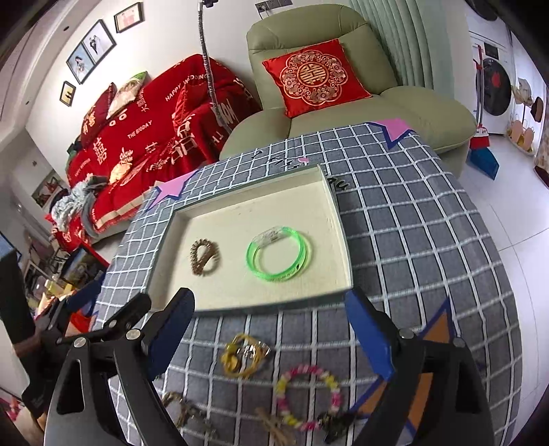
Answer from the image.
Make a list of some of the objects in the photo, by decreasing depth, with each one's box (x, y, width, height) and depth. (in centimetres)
1. red sofa cover: [54, 54, 206, 197]; 131.3 cm
2. red cushion: [262, 39, 110, 79]; 72.6 cm
3. white shallow box: [147, 166, 205, 147]; 32.1 cm
4. brown coiled hair tie: [190, 239, 29, 36]; 29.6 cm
5. green bracelet: [246, 226, 61, 55]; 29.1 cm
6. yellow hair tie: [221, 333, 49, 45]; 21.4 cm
7. colorful beaded bracelet: [275, 365, 67, 67]; 16.0 cm

